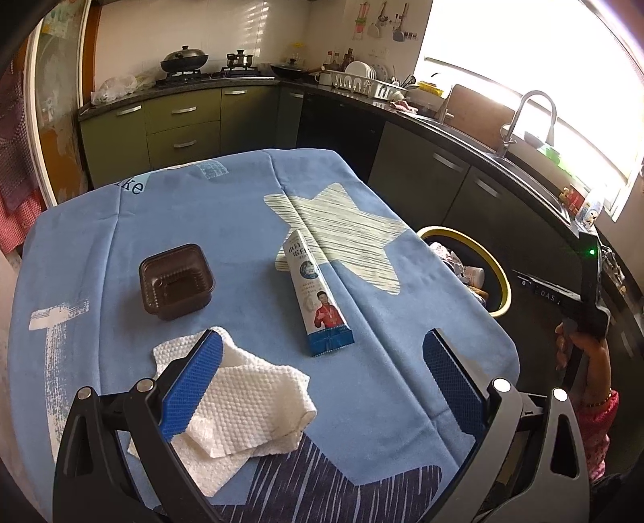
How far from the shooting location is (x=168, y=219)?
284 millimetres

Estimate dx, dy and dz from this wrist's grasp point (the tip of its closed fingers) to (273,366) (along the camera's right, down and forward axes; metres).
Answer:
(-0.034, 0.041, 0.041)

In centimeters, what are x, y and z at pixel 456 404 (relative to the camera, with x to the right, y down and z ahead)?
(5.1, 5.2, 7.1)

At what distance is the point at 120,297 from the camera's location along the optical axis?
19.4cm

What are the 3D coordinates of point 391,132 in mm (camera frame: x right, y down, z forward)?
(291, -531, 864)

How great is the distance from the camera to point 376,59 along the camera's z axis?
120.1cm

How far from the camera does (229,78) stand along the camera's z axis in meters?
1.088

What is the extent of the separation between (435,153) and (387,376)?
0.806 m

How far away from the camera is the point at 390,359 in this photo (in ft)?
0.687

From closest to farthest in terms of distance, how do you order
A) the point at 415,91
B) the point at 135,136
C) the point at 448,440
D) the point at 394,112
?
the point at 448,440 → the point at 394,112 → the point at 135,136 → the point at 415,91

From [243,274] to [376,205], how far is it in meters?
0.250

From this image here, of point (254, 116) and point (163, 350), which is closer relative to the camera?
point (163, 350)

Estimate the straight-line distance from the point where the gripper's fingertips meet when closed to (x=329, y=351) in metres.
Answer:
0.087

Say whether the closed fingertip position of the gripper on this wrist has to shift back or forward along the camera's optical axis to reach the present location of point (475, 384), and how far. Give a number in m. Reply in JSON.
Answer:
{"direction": "back", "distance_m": 0.066}

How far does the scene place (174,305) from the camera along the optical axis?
0.182 meters

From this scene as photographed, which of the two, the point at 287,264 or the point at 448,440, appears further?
the point at 287,264

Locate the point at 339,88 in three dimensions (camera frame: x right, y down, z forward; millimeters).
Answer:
(126, -1084, 1238)

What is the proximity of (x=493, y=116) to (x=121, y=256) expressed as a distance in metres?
1.490

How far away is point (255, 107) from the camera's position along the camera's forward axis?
4.264 ft

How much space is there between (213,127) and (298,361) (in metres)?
1.522

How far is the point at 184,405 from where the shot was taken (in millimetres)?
68

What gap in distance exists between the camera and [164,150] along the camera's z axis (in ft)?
3.704

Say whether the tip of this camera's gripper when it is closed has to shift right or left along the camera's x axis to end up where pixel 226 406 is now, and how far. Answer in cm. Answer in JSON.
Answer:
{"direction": "left", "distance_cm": 6.6}

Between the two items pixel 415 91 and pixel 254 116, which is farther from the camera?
pixel 254 116

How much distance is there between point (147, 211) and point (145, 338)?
0.662 feet

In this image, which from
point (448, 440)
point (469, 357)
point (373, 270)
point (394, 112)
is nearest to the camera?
point (448, 440)

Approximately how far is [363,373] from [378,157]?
976mm
